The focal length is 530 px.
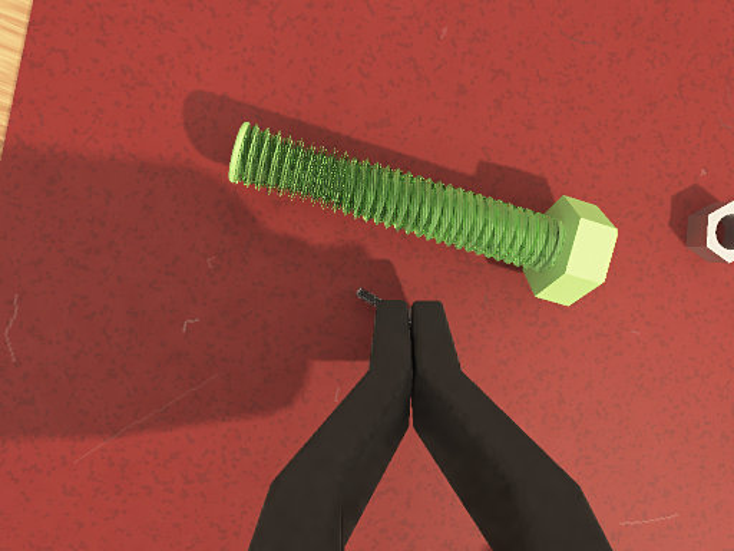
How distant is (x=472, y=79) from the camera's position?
0.504 ft

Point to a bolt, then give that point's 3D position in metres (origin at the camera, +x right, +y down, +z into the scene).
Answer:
[440,213], at (0.019, -0.016, 0.135)

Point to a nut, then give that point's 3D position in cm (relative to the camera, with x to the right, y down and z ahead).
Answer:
[704,233], at (10.0, -1.3, 15.8)

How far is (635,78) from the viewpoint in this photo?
161 millimetres

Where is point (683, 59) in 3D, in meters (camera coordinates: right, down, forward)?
(0.096, -0.066, 0.163)

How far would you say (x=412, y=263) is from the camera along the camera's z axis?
0.154 metres

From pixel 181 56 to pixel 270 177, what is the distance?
0.146 feet

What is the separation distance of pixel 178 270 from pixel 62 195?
35 mm

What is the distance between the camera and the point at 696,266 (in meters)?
0.167

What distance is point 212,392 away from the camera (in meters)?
0.148

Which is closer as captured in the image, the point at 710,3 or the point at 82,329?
the point at 82,329

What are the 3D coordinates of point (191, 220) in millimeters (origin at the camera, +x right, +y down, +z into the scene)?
(-48, -15, 145)

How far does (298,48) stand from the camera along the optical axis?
0.481ft

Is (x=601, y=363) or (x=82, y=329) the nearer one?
(x=82, y=329)

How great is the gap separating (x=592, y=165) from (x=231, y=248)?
4.28 inches

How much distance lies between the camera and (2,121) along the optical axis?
5.44 inches

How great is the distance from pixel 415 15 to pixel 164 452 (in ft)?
0.460

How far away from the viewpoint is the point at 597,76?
159 millimetres
